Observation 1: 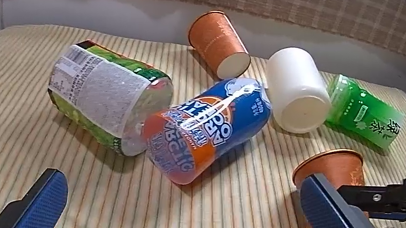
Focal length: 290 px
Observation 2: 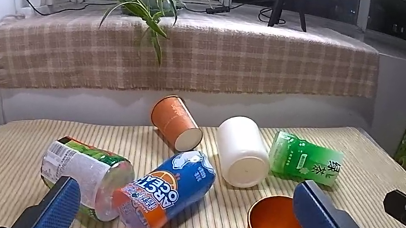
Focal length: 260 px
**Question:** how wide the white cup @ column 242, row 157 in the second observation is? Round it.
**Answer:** 7 cm

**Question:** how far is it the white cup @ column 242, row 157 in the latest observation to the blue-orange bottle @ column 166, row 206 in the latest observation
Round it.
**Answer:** 13 cm

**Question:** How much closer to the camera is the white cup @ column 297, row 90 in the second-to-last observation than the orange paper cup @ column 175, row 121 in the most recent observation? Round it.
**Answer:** 13 cm

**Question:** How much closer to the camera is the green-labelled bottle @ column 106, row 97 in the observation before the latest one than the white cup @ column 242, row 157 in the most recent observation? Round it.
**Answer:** 11 cm

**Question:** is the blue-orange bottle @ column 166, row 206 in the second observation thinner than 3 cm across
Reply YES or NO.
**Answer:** NO

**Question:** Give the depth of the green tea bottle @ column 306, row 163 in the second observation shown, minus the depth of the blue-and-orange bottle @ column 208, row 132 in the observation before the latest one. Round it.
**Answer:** 13 cm

